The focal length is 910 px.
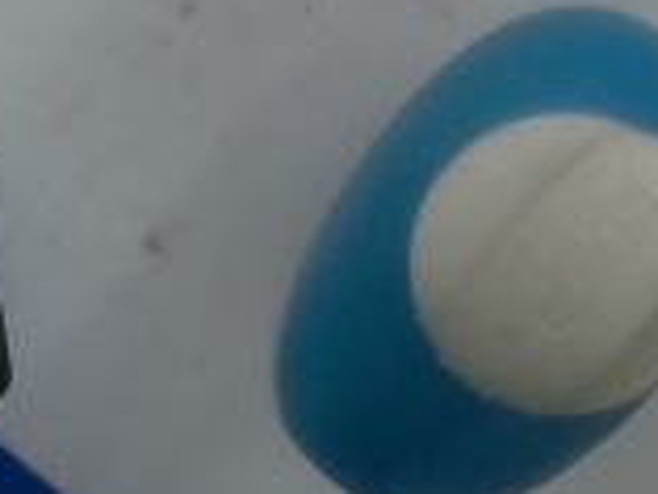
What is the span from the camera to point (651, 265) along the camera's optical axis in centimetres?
8.9

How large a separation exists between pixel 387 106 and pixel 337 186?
0.097 ft

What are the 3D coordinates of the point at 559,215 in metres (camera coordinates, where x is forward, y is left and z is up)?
(0.091, -0.023, 0.003)

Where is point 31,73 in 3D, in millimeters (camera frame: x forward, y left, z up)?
(295, 96, 57)

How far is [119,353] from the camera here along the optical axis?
0.301 m

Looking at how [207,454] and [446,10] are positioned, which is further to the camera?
[207,454]

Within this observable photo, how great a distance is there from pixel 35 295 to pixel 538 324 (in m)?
0.239

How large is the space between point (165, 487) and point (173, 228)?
8.5 cm

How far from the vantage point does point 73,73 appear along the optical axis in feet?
0.963

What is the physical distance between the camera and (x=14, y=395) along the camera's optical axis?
305 mm

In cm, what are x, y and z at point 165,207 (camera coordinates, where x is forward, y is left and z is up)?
(29.4, 5.2, 1.3)

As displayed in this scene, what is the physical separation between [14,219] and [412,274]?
228mm

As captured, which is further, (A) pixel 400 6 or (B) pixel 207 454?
(B) pixel 207 454

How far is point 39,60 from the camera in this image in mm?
294

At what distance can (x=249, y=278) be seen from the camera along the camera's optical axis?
0.962 feet

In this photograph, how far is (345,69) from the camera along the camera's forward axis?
28.4 cm

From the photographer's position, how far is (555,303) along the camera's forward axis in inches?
3.63

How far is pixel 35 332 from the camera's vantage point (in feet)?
0.994

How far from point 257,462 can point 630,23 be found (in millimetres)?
181

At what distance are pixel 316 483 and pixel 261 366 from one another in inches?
1.63
